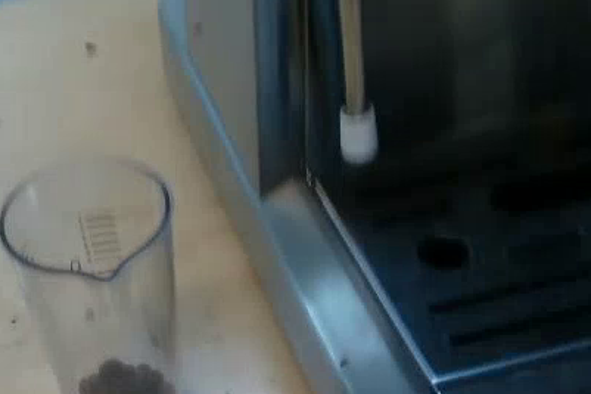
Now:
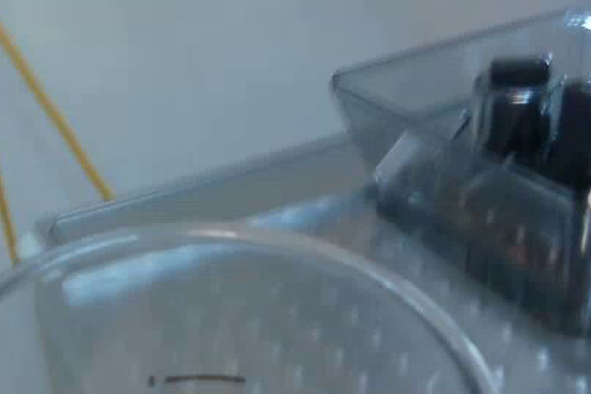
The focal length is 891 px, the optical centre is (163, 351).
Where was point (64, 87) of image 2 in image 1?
out of view
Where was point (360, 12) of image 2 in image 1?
out of view
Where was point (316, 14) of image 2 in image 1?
out of view
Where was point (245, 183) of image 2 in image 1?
out of view
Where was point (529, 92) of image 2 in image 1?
out of view
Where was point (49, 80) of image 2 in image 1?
out of view
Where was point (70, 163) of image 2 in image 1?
out of view
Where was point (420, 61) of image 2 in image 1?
out of view
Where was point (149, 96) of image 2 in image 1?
out of view
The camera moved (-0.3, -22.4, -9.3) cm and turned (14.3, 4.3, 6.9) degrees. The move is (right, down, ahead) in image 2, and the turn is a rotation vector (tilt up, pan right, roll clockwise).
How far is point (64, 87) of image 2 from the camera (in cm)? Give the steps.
In image 1: out of view, so can't triangulate
Estimated depth ≈ 102.3 cm
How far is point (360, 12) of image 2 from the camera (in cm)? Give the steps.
In image 1: out of view, so can't triangulate
Estimated depth ≈ 112.0 cm
